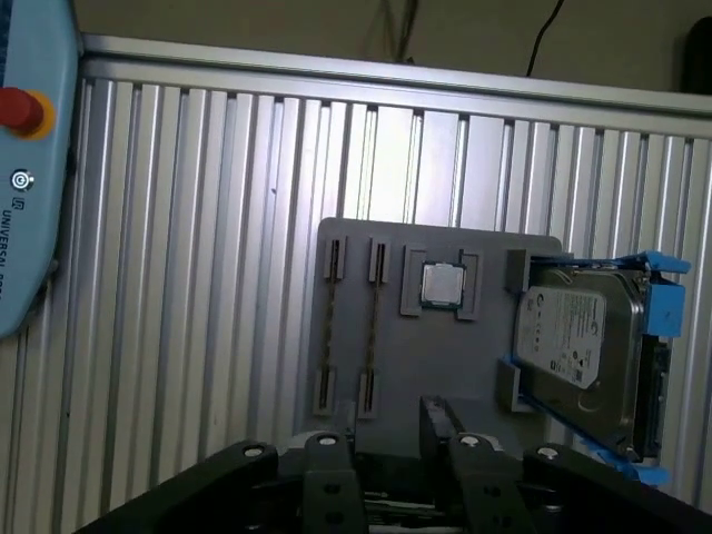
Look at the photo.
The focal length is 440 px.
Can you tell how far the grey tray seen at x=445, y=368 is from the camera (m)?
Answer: The scene depth at the grey tray seen at x=445, y=368 is 0.37 m.
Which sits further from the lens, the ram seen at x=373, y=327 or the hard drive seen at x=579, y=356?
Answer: Of the hard drive seen at x=579, y=356 and the ram seen at x=373, y=327, the one with the larger depth is the ram.
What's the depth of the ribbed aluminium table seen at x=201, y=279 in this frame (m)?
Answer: The ribbed aluminium table seen at x=201, y=279 lies at roughly 0.37 m from the camera.
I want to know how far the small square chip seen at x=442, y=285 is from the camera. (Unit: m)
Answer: The small square chip seen at x=442, y=285 has a depth from the camera of 0.36 m.
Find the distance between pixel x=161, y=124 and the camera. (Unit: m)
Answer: The distance between the lens and pixel x=161, y=124 is 0.37 m.
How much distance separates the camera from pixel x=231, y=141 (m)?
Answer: The z-distance from the camera to pixel x=231, y=141 is 0.37 m.
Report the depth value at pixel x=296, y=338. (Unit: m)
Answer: The scene depth at pixel x=296, y=338 is 0.37 m.
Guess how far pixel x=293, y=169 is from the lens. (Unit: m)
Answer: Seen from the camera, pixel x=293, y=169 lies at a depth of 0.37 m.
